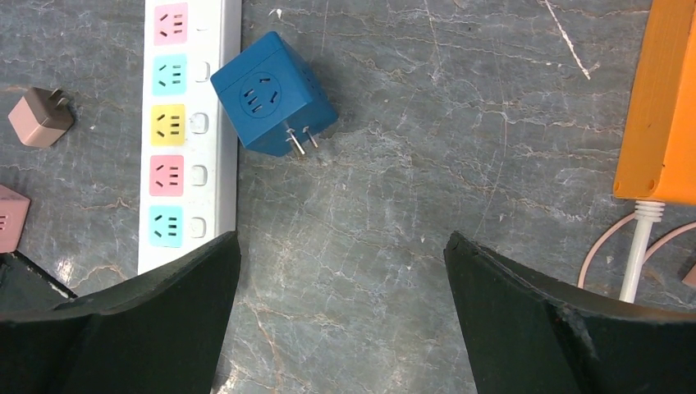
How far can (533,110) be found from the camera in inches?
9.71

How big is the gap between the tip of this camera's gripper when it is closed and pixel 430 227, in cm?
13.2

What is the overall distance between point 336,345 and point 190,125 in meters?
0.21

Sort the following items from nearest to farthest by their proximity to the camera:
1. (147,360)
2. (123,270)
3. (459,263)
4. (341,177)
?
1. (147,360)
2. (459,263)
3. (341,177)
4. (123,270)

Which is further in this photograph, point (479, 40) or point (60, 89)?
point (60, 89)

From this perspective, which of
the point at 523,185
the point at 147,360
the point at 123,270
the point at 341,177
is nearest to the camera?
the point at 147,360

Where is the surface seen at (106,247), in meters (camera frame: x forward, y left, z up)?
(0.347, 0.236, -0.049)

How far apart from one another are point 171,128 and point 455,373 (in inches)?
11.54

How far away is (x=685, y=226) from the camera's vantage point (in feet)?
0.73

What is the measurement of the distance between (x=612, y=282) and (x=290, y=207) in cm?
23.7

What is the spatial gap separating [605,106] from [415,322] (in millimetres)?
200

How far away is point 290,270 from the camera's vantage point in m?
0.29

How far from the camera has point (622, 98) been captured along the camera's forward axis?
0.23 meters

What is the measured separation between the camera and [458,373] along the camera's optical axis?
0.852 ft

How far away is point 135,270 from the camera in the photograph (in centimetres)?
33.7

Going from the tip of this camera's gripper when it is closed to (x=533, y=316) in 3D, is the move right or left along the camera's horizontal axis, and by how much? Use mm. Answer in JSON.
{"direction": "right", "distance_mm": 44}

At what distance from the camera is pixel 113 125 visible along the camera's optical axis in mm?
344

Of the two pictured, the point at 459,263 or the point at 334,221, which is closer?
the point at 459,263

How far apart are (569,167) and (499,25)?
11.2 centimetres

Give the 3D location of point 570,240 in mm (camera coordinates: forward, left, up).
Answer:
(241, -153, -29)

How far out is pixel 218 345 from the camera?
0.12 metres

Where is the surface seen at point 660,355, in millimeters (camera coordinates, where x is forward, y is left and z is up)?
(51, -45, -23)

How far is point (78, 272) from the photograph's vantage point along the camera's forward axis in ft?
1.17

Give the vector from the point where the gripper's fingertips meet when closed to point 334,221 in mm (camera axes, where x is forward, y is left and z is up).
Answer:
(135, 8, -2)

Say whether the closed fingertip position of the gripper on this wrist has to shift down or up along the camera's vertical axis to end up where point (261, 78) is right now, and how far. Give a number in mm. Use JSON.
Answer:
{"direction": "up", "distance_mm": 97}

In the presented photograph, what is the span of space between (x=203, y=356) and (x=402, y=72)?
9.20 inches

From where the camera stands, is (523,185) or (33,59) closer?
(523,185)
